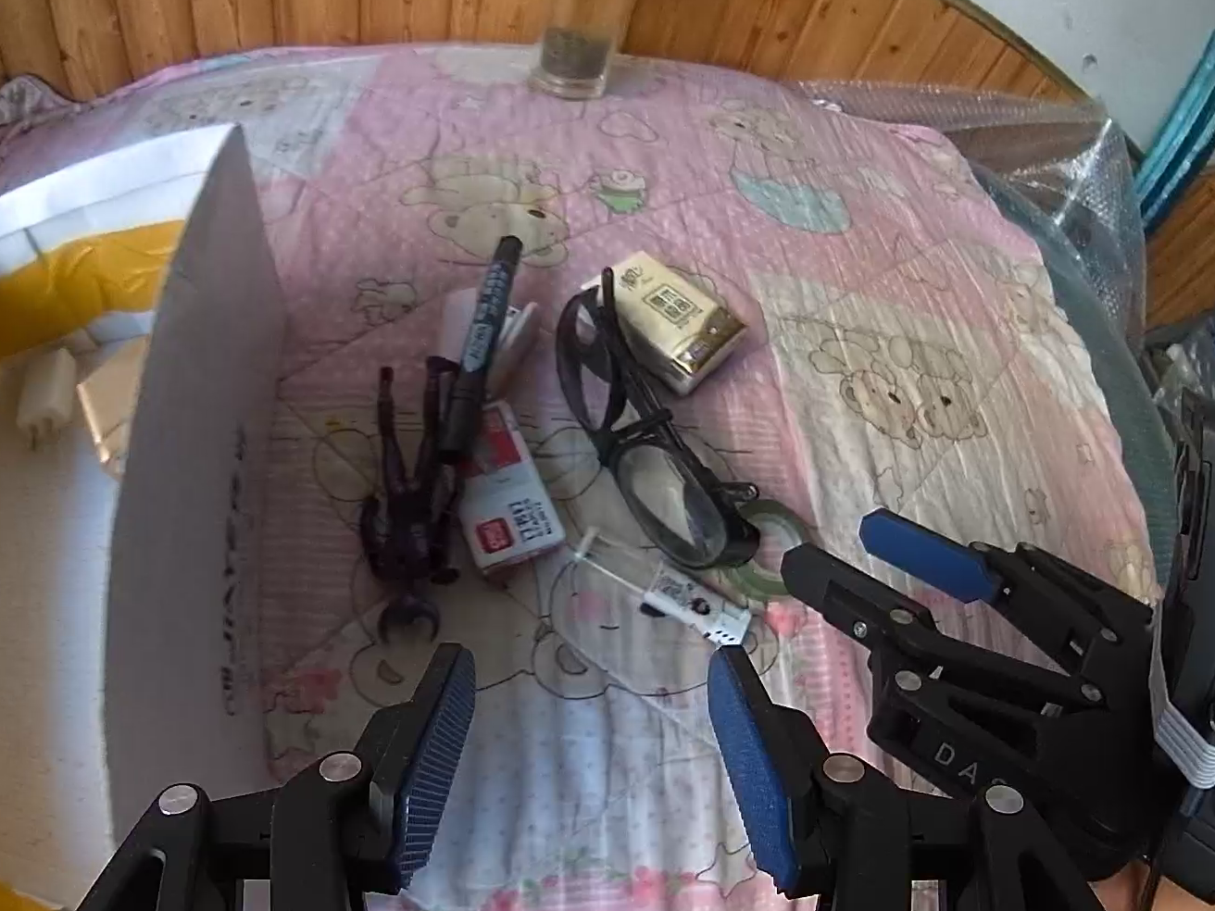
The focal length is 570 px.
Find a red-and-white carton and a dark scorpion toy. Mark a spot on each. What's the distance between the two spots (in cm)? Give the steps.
Red-and-white carton: at (507, 507), depth ≈ 22.9 cm
Dark scorpion toy: at (405, 498), depth ≈ 22.0 cm
Gap across the image ≈ 4.0 cm
Depth gap = 22.9 - 22.0 = 0.9 cm
Straight-line distance = √(gap across the image² + depth gap²) = √(4.0² + 0.9²) = 4.1 cm
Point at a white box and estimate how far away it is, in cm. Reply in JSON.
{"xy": [196, 452], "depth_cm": 14.6}
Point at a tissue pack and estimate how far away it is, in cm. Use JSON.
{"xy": [673, 318], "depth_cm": 27.2}
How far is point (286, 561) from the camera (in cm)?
21.6
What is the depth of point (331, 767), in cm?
7.6
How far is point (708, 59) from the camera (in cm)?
47.1
